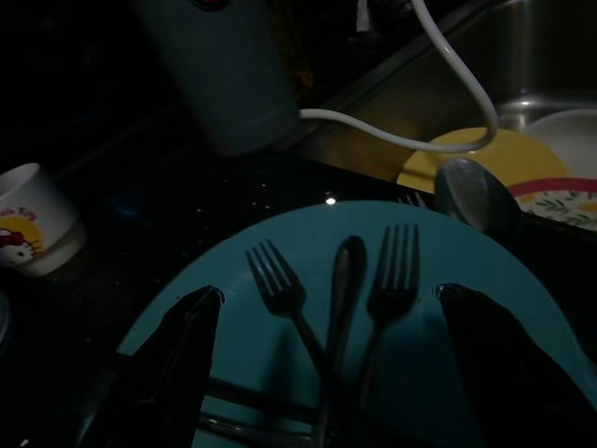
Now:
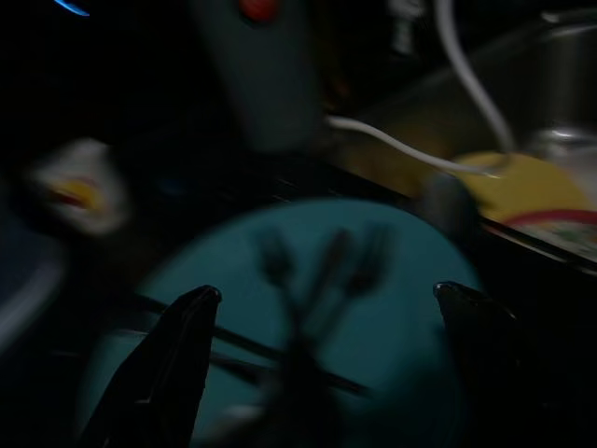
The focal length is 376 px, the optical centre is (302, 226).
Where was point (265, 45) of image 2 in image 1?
[222, 29]
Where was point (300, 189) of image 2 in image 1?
[284, 193]
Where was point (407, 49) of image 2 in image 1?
[366, 26]
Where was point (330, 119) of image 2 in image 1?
[301, 112]
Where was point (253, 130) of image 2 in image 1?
[216, 130]
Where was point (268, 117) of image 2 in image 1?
[232, 113]
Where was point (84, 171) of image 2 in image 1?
[16, 201]
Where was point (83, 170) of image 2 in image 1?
[14, 200]
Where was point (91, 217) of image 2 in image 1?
[34, 255]
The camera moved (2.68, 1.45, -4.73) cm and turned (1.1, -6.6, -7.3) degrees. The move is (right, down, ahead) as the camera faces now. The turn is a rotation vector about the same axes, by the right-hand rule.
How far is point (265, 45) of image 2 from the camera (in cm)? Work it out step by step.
In image 1: (222, 29)
Lens distortion: small
Corrected for the turn = (222, 29) rotated by (-1.1, 6.6, 7.3) degrees = (291, 35)
Shift in x = 291 - 265 = 26 px
Pixels from centre = 291 - 302 = -11 px
Depth = (focal length * move right - pixels from centre * move ahead) / shift = (376 * 2.68 - (-11) * (-4.73)) / 26 = (1007.68 - 52.03) / 26 = 955.65 / 26 = 36.8 cm
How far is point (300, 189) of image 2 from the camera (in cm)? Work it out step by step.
In image 1: (284, 193)
Lens distortion: small
Corrected for the turn = (284, 193) rotated by (-1.1, 6.6, 7.3) degrees = (331, 201)
Shift in x = 331 - 300 = 31 px
Pixels from centre = 331 - 302 = 29 px
Depth = (focal length * move right - pixels from centre * move ahead) / shift = (376 * 2.68 - 29 * (-4.73)) / 31 = (1007.68 - (-137.17)) / 31 = 1144.85 / 31 = 36.9 cm
